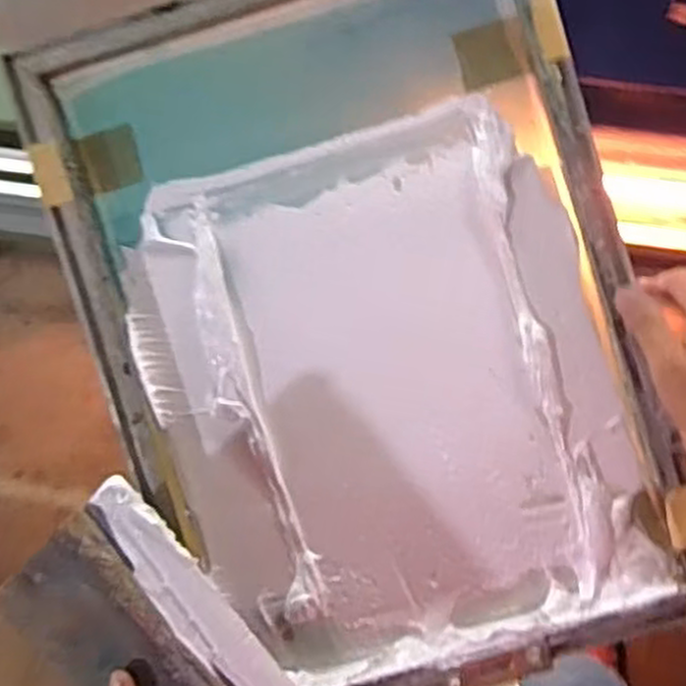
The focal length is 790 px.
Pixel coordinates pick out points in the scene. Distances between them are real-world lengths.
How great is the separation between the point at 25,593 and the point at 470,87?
454mm

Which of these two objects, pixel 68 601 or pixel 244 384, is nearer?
pixel 68 601

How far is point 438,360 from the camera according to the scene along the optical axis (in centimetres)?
60.8

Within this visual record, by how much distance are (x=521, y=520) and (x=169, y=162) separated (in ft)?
1.268

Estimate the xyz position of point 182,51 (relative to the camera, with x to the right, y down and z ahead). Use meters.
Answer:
(-0.117, -0.219, 0.586)

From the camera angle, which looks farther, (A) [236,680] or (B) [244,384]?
(B) [244,384]

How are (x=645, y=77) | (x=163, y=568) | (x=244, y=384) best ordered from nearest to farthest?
(x=163, y=568) → (x=244, y=384) → (x=645, y=77)

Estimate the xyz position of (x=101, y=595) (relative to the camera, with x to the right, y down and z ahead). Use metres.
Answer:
(-0.148, 0.155, 0.541)

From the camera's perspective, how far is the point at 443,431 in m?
0.611

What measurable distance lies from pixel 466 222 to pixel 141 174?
256 millimetres

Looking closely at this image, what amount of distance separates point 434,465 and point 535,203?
0.701 feet

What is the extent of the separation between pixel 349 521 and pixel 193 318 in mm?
195

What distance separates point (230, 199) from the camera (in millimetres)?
603

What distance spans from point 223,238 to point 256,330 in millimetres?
74

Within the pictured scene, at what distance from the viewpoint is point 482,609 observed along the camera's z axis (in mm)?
612

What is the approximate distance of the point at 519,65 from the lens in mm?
560

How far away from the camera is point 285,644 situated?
63.6 cm

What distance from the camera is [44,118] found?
59.6 centimetres

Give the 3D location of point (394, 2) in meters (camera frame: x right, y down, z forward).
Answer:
(0.040, -0.259, 0.574)

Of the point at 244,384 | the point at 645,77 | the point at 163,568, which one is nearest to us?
the point at 163,568

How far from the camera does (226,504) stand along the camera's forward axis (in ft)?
2.073

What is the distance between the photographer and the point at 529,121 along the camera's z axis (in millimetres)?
569
